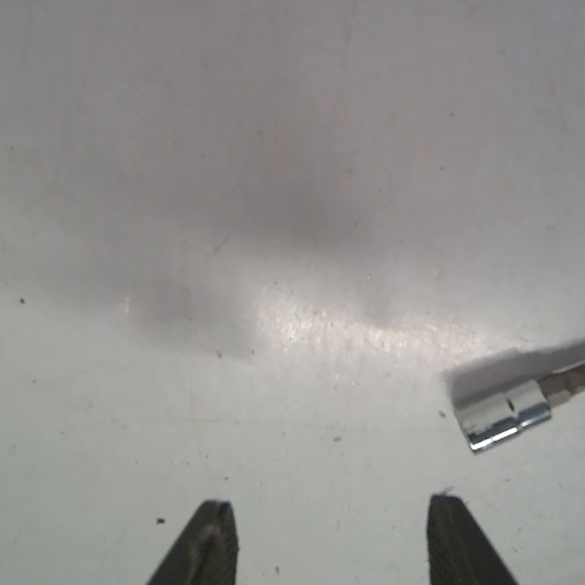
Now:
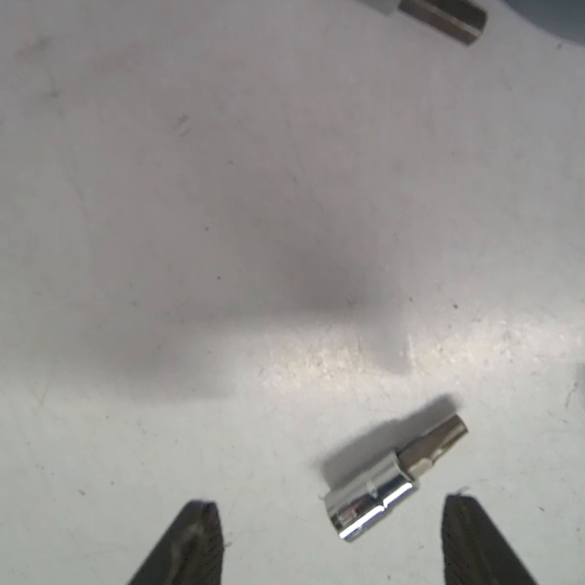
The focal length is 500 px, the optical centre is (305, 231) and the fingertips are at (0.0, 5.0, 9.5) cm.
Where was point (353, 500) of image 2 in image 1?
[489, 417]
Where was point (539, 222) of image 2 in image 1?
out of view
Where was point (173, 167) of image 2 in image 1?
[447, 40]
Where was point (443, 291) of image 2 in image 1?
out of view
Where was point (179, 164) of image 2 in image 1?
[454, 38]
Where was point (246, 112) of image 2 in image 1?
[540, 4]
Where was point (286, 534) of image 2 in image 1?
[396, 440]
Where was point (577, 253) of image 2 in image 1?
out of view
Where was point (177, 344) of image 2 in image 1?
[374, 225]
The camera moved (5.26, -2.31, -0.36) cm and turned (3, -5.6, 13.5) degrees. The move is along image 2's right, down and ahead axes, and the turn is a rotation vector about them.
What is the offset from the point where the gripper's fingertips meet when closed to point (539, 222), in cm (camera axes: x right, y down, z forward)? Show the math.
Same point in image 1: out of view, so can't triangulate
Estimated depth ≈ 10.3 cm
Right of the camera = (x - centre x) * depth / focal length = (539 - 305) * 10.3 / 500 = 4.8 cm
Down from the camera = (y - centre y) * depth / focal length = (222 - 231) * 10.3 / 500 = -0.2 cm
Offset = (right, down, depth) - fingertips = (4.8, -0.2, 10.3) - (0.0, 5.0, 9.5) = (4.8, -5.2, 0.8) cm
If I closed now, would that point be between the fingertips? no
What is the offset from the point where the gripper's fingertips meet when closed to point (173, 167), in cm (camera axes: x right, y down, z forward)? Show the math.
Same point in image 1: (447, 40)
Lens distortion: small
Without the rotation = (447, 40) rotated by (-3, 5.6, -13.5) degrees = (451, 31)
Disparity in x = 451 - 173 = 278 px
Pixels from centre = 451 - 305 = 146 px
Depth = (focal length * move right - pixels from centre * move ahead) / disparity = (500 * 5.26 - 146 * (-0.36)) / 278 = (2630 - (-52.56)) / 278 = 2682.56 / 278 = 9.6 cm
Right of the camera = (x - centre x) * depth / focal length = (173 - 305) * 9.6 / 500 = -2.5 cm
Down from the camera = (y - centre y) * depth / focal length = (167 - 231) * 9.6 / 500 = -1.2 cm
Offset = (right, down, depth) - fingertips = (-2.5, -1.2, 9.6) - (0.0, 5.0, 9.5) = (-2.5, -6.2, 0.1) cm
If I closed now, would that point be between the fingertips? no
